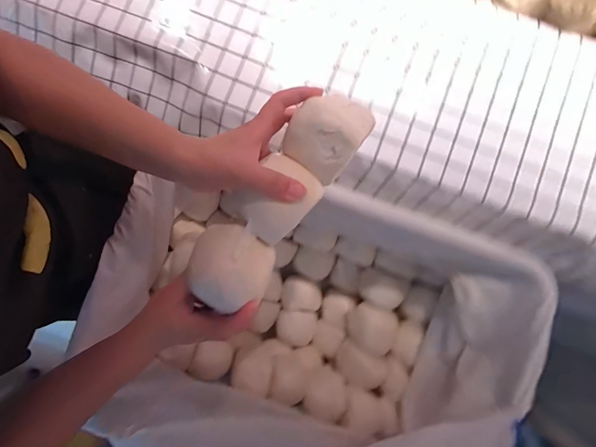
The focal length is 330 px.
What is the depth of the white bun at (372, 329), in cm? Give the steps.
Edge pixels: (346, 321), (395, 338)
Real size ≈ 10.0 cm
Size in pixels = √((395 - 346)² + (338 - 321)²) = 52 px
Depth = focal length · real size / size in pixels = 330 · 10.0 / 52 = 63.5 cm
